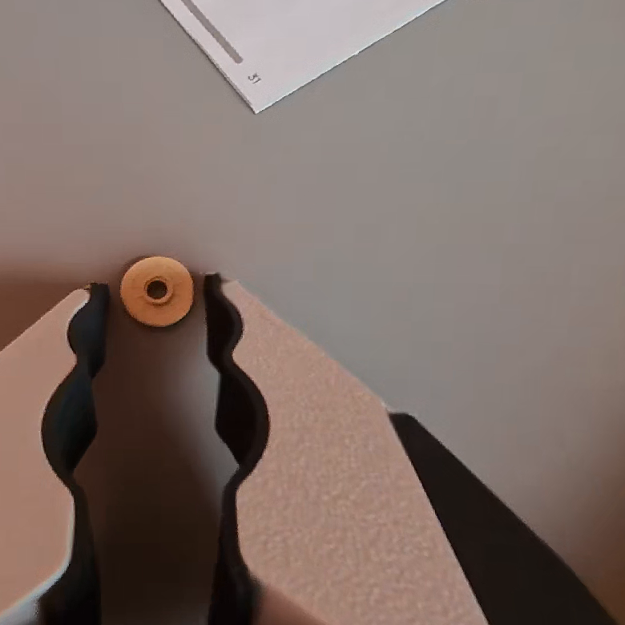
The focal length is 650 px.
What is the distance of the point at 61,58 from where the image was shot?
169 millimetres

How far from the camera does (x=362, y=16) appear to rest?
188 millimetres

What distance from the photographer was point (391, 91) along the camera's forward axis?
0.595 ft

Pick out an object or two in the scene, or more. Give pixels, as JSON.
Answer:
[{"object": "small tan round plastic ring", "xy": [155, 292]}]

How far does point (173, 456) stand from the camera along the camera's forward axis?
0.140m

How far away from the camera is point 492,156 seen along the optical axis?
18.0 centimetres

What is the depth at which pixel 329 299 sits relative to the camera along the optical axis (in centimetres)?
15.9

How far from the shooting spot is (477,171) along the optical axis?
0.583 ft
